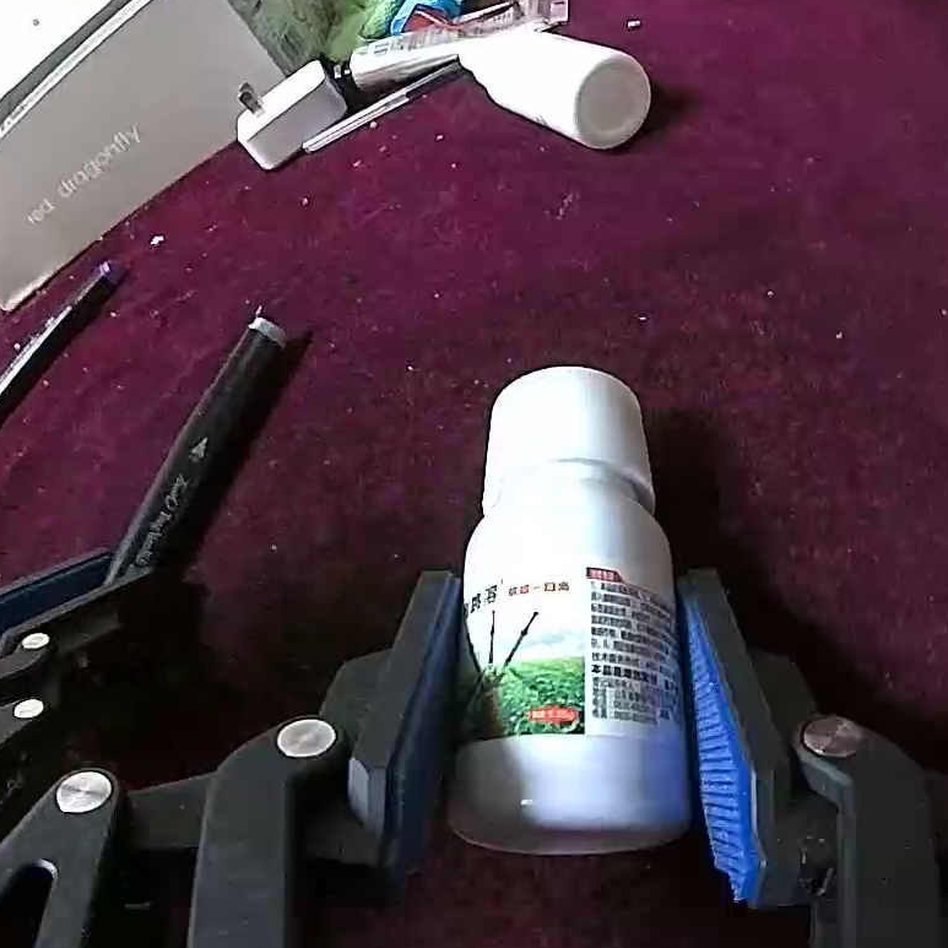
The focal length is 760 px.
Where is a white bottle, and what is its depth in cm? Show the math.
Pixel: (572, 597)
Endpoints: (461, 604), (678, 618)
Size in the image = √((678 - 461)² + (618 - 604)²) = 217 px
Real size ≈ 3.1 cm
Depth = focal length × real size / size in the image = 760 × 3.1 / 217 = 10.9 cm
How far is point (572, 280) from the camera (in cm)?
18.7
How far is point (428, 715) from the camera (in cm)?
8.8
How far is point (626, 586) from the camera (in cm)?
10.3
